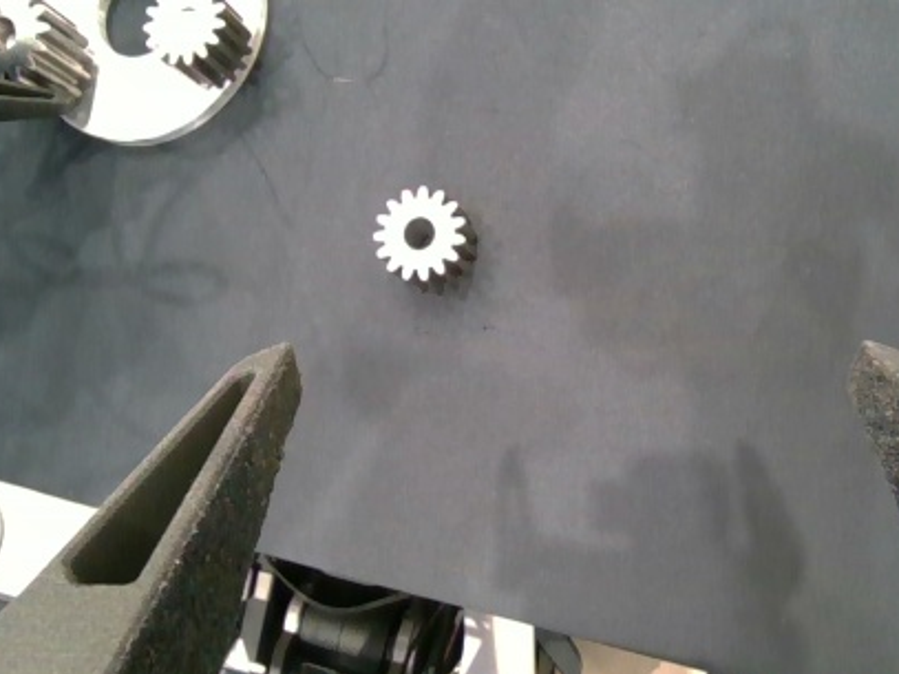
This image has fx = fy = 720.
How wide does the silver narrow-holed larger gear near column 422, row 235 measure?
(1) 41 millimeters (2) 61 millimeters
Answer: (1)
